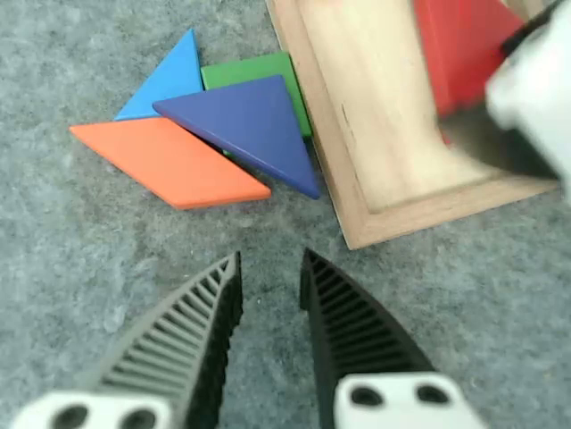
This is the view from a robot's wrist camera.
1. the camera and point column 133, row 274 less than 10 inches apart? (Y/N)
Y
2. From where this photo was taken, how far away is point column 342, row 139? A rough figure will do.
Approx. 15 centimeters
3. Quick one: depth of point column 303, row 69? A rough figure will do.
Approx. 15 centimeters
